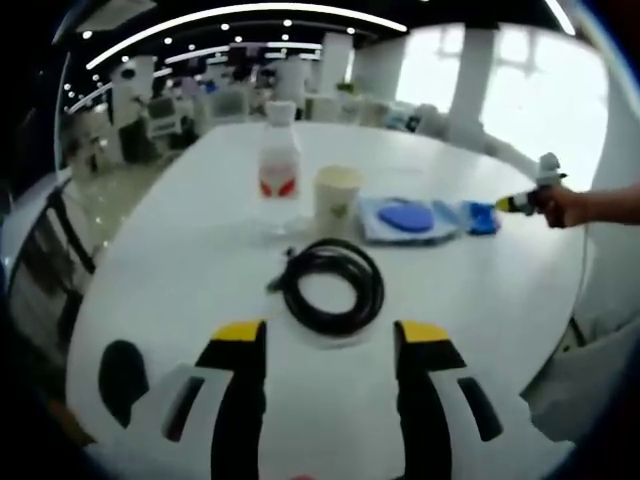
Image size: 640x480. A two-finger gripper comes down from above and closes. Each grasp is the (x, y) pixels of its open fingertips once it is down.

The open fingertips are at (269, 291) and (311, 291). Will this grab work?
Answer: Yes

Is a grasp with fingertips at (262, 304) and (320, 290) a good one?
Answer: Yes

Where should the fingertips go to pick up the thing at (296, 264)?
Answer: [[262, 273], [331, 275]]

